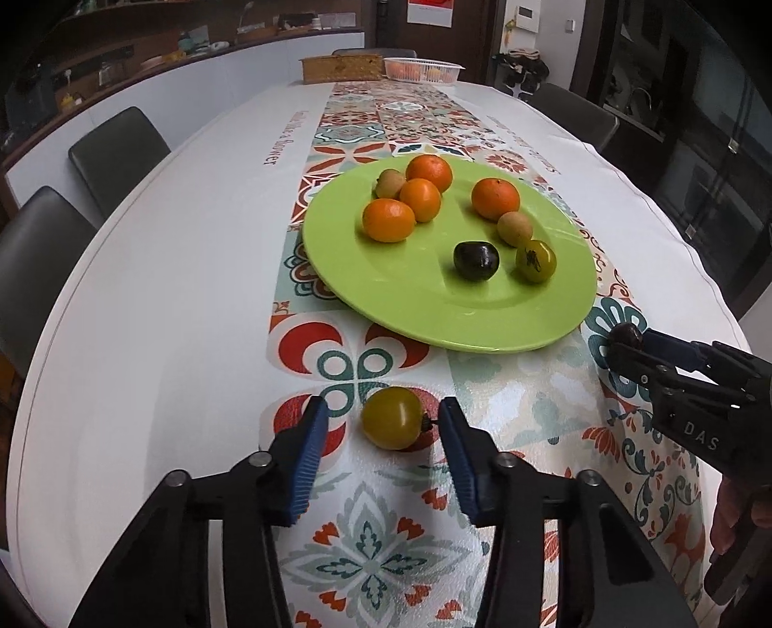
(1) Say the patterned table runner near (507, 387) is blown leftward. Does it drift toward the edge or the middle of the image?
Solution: the middle
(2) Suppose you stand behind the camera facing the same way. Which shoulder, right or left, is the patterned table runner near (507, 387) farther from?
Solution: left
